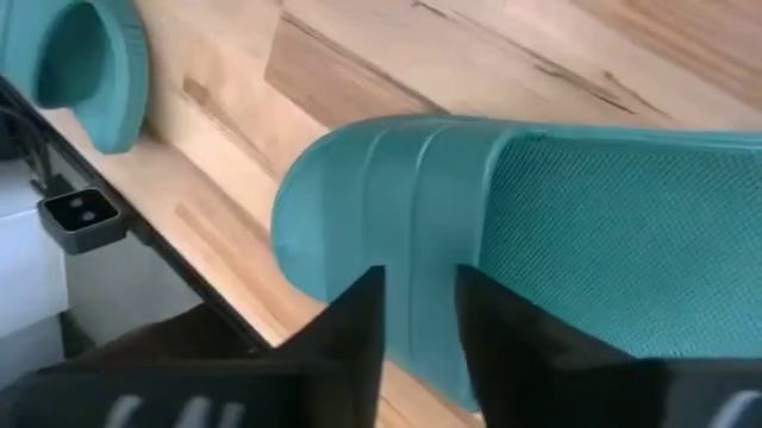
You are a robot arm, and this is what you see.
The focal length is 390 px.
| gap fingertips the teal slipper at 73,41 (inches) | 11 |
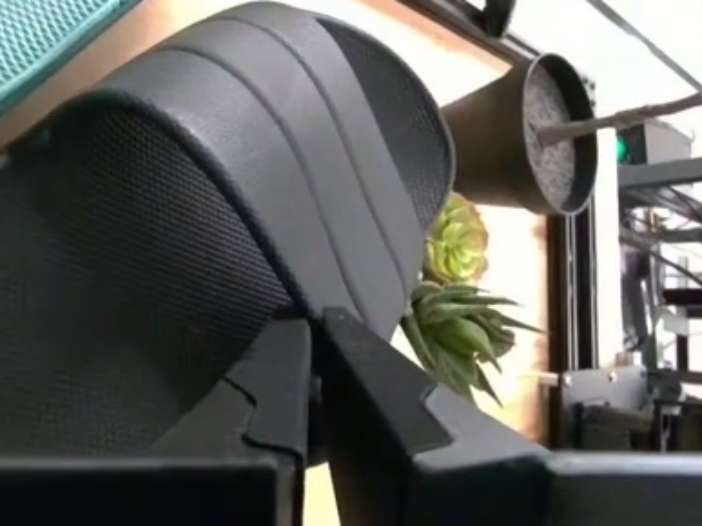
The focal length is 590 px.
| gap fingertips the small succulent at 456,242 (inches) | 11 |
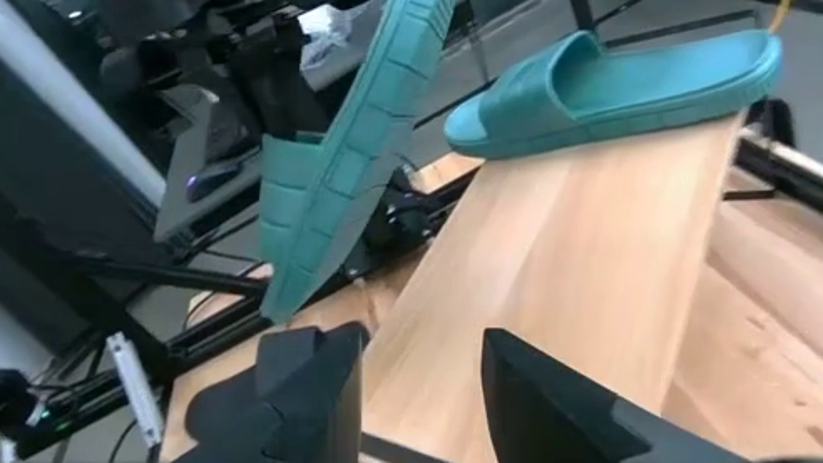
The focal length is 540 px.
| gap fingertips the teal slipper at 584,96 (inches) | 16 |
